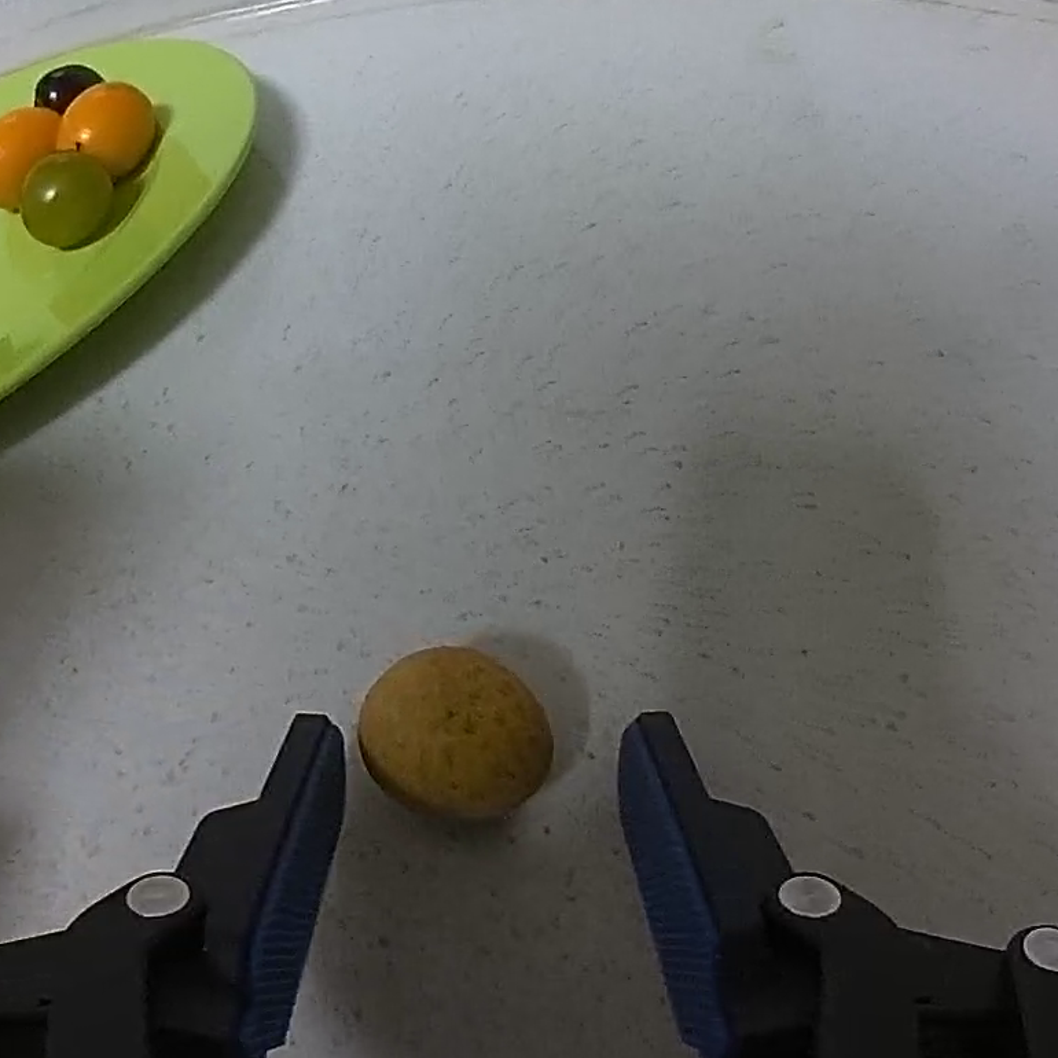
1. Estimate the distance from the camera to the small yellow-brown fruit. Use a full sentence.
From the look of it, the small yellow-brown fruit is 4.3 in from the camera.
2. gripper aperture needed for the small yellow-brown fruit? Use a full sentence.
The real-world width of the small yellow-brown fruit is close to 1.1 in.
